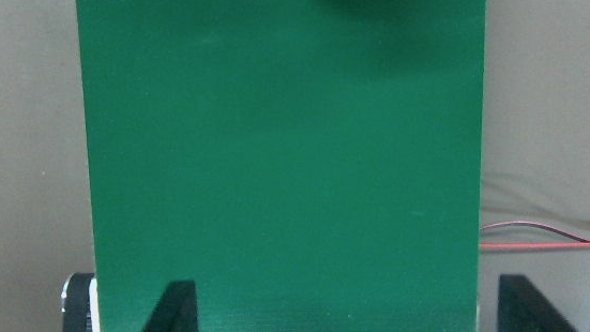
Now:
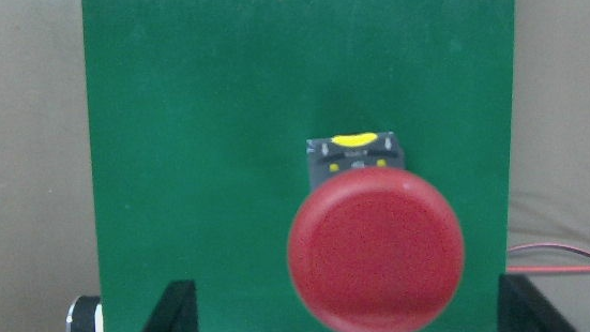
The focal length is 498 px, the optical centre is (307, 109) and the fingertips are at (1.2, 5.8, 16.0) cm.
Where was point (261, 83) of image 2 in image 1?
[250, 65]
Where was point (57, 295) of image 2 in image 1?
[51, 274]
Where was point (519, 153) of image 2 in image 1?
[494, 136]
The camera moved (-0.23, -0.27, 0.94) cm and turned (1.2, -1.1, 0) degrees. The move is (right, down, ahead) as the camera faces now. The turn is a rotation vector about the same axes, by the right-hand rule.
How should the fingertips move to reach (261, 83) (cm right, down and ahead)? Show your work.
In image 1: (250, 65)
Lens distortion: small
With the camera's turn undone = (250, 65) rotated by (-1.2, 1.1, 0) degrees = (260, 76)
Shift in y = 76 - 83 = -7 px, too small to triangulate
Estimated depth ≈ 17.5 cm
Right of the camera = (x - centre x) * depth / focal length = (261 - 307) * 17.5 / 498 = -1.6 cm
Down from the camera = (y - centre y) * depth / focal length = (83 - 109) * 17.5 / 498 = -0.9 cm
Offset = (right, down, depth) - fingertips = (-1.6, -0.9, 17.5) - (1.2, 5.8, 16.0) = (-2.8, -6.7, 1.5) cm
If I closed now, would that point be between the fingertips? no
